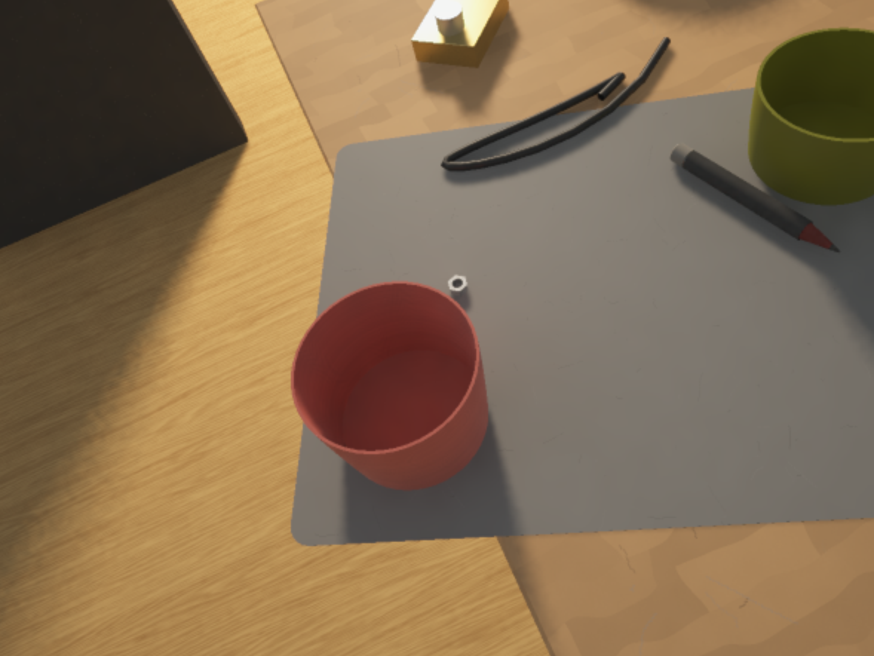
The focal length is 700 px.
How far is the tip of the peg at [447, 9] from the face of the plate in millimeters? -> 14mm
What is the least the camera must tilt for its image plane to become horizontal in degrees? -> 33°
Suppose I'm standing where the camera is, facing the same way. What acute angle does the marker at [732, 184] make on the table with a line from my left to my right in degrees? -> 52°
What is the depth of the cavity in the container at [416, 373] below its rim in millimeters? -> 56mm
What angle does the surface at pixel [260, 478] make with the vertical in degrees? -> 90°
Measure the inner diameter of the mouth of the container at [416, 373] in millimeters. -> 81mm
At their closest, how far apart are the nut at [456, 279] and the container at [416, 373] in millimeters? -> 36mm
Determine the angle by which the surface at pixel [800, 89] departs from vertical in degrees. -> 6°
